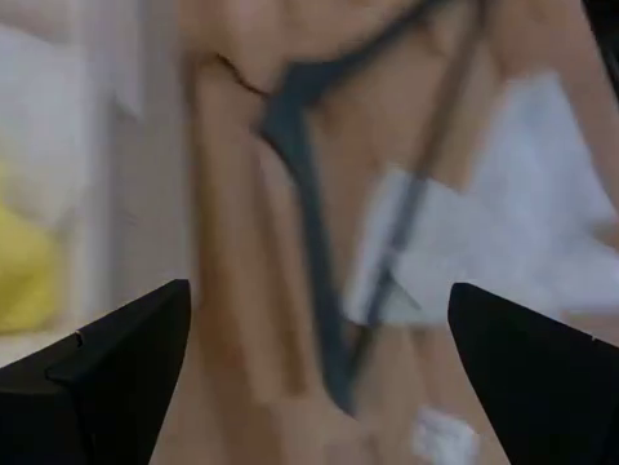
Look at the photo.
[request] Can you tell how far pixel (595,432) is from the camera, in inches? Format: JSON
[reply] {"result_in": 2.6}
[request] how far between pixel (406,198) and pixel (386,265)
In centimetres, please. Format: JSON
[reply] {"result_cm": 6.9}
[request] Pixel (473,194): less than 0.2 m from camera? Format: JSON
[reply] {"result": false}
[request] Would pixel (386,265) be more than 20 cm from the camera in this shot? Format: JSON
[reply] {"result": true}
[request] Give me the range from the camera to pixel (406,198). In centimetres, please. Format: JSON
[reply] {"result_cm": 40.7}
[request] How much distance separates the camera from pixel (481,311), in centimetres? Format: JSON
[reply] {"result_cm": 9.4}
